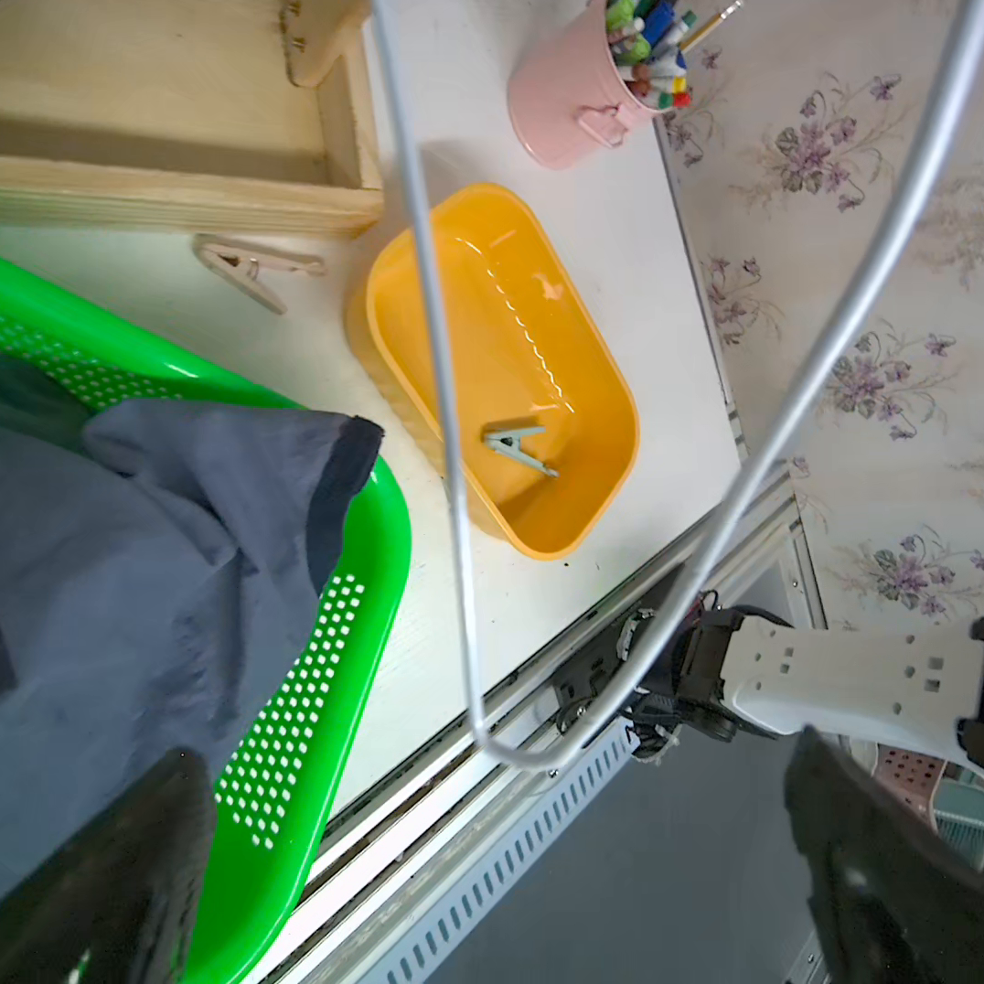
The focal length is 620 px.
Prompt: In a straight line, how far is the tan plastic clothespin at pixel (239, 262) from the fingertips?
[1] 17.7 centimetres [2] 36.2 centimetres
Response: [2] 36.2 centimetres

